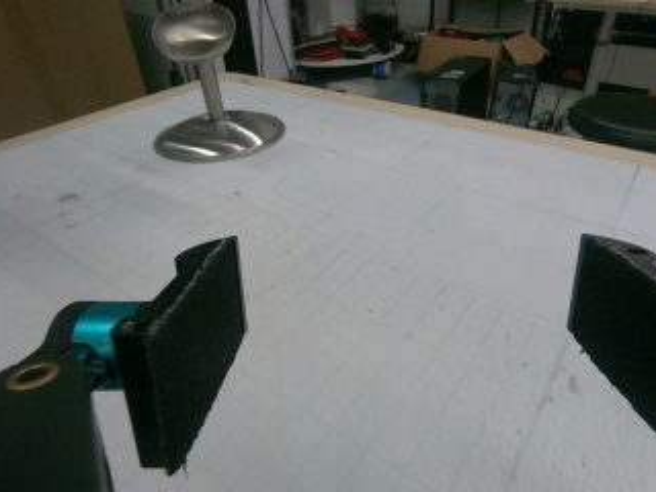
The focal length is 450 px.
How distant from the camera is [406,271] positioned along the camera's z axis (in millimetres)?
304

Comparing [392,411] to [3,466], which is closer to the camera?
[3,466]

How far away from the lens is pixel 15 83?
158.2 cm

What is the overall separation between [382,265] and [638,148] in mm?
977

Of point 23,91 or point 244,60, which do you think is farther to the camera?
point 23,91

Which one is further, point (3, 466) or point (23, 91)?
point (23, 91)

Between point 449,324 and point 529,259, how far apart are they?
0.294ft

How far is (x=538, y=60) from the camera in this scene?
8.067 ft

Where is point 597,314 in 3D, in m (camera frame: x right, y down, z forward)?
(0.056, 0.014, 0.089)

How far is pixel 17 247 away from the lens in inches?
14.33

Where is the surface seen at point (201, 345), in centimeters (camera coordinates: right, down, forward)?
(-2.2, 1.8, 8.2)

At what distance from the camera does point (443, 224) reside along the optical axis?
1.138 feet

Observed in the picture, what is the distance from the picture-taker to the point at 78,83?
5.653 ft

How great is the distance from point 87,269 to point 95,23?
175.8cm

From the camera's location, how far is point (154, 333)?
0.067 metres

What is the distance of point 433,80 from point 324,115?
1.283 meters

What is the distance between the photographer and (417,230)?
1.124 ft
